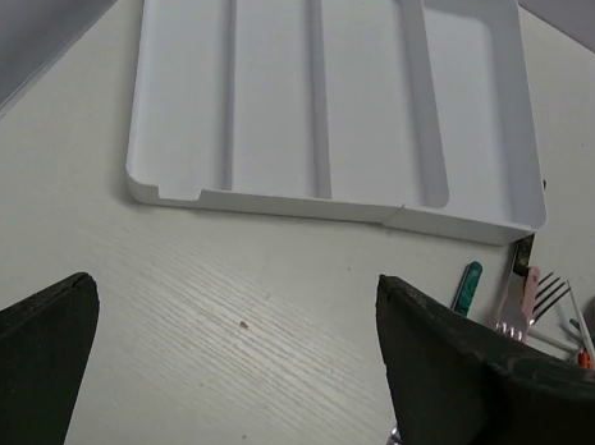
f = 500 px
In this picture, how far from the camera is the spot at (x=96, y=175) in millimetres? 387 mm
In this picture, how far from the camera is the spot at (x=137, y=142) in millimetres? 403 mm
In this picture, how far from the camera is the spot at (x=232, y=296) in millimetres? 385 mm
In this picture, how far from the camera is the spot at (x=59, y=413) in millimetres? 116 mm
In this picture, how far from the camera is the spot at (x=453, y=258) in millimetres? 454 mm
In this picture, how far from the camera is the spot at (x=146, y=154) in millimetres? 403 mm
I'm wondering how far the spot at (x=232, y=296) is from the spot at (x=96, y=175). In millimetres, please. 144 mm
